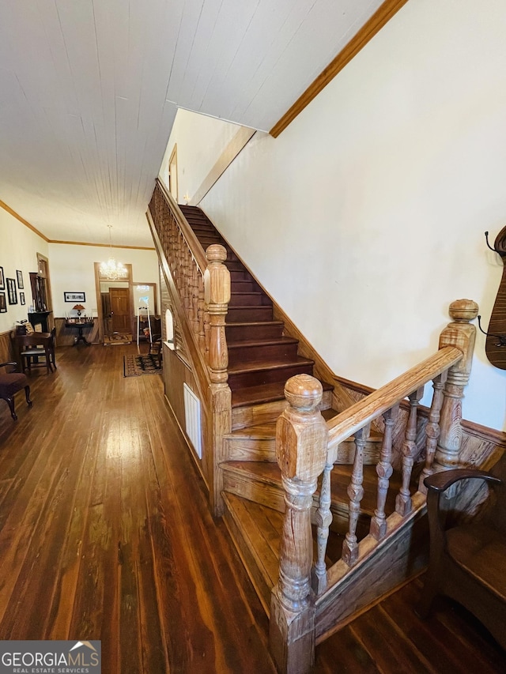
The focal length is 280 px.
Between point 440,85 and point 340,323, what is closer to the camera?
point 440,85

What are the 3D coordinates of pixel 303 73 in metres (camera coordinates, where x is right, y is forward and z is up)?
(0.36, 1.96, 1.87)

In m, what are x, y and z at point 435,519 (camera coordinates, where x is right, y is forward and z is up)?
(0.72, 1.10, -0.72)

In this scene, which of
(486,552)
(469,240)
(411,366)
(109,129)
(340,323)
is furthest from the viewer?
(109,129)

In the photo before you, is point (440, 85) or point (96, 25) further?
point (96, 25)

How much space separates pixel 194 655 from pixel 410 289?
193cm

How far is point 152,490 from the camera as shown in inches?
80.7

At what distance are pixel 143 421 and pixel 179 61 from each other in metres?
3.21

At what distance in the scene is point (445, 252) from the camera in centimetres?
135

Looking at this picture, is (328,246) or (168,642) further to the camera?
(328,246)

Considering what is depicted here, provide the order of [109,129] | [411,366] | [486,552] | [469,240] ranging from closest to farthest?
1. [486,552]
2. [469,240]
3. [411,366]
4. [109,129]

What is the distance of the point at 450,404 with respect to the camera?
1.29m

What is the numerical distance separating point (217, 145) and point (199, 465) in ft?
14.5

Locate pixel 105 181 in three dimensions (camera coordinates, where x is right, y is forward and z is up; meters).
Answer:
(-2.11, 3.96, 2.23)

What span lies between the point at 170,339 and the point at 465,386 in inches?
117

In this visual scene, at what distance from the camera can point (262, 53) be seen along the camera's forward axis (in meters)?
1.76

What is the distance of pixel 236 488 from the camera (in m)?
1.72

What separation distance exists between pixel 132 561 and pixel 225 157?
433cm

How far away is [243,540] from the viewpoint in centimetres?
150

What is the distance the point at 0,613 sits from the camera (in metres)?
1.23

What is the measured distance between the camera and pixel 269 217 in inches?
112

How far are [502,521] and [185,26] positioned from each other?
2905 mm

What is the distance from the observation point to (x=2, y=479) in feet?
7.06
